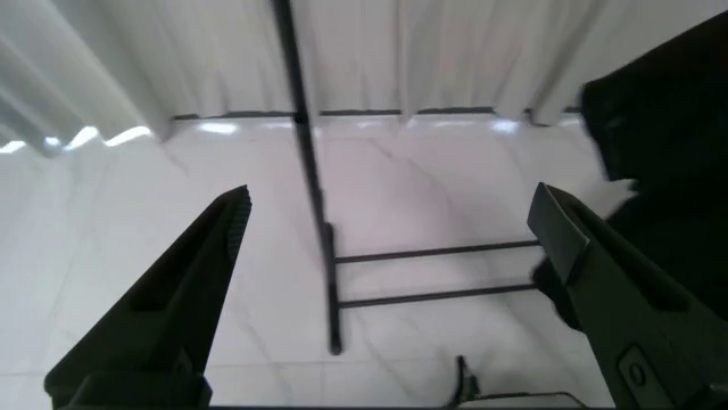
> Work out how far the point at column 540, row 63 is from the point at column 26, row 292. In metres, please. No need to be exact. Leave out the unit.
1.78
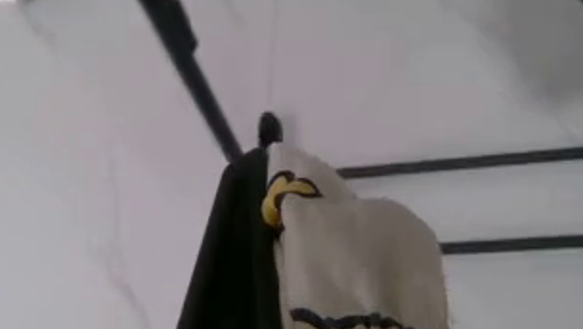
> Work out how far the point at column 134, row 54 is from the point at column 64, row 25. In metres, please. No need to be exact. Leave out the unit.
0.21
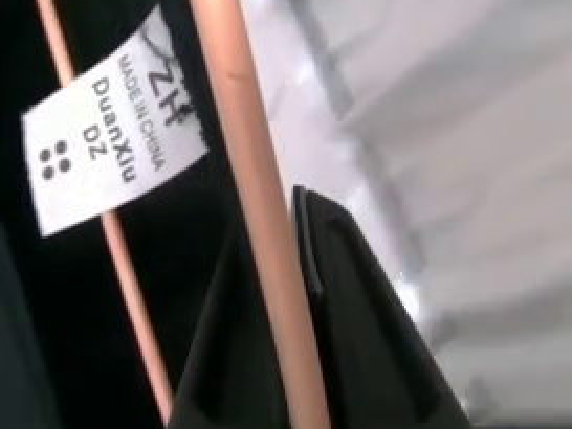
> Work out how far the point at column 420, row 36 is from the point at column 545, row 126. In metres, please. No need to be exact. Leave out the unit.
0.30
